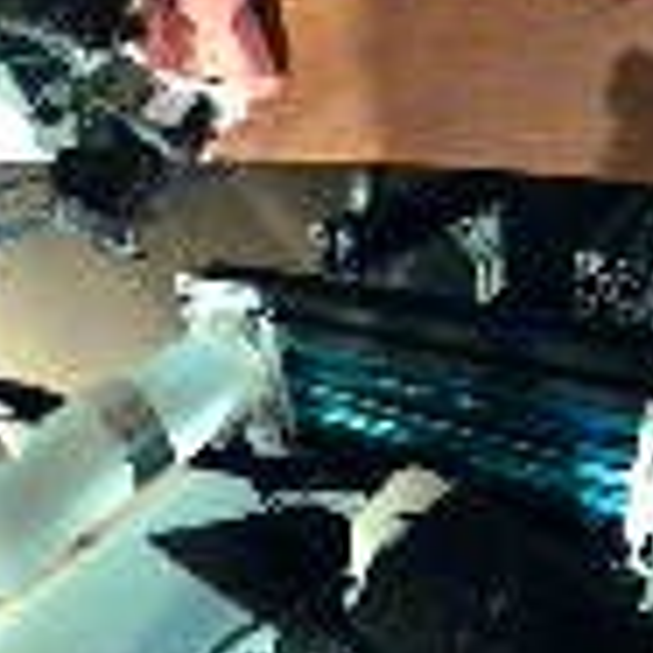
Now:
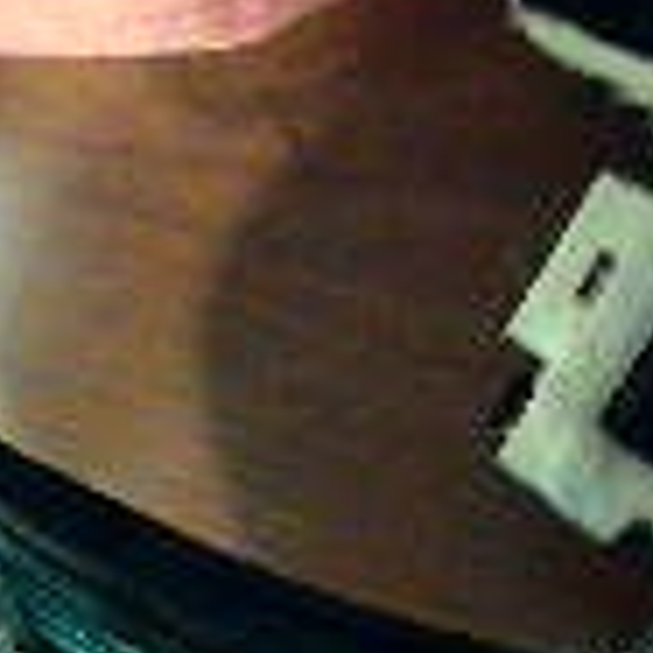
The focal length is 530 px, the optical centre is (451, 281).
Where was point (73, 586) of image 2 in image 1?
[358, 341]
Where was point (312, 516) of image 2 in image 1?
[570, 124]
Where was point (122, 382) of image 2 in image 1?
[482, 91]
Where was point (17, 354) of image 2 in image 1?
[413, 101]
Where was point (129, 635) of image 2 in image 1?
[400, 368]
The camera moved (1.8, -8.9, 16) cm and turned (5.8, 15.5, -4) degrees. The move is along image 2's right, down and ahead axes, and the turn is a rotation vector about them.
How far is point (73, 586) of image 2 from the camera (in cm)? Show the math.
Match in image 1: (358, 341)
Lens distortion: too large to triangulate
Depth by eye ≈ 23.1 cm
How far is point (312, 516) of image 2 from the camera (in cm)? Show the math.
Match in image 1: (570, 124)
Lens distortion: too large to triangulate
Depth by eye ≈ 9.0 cm
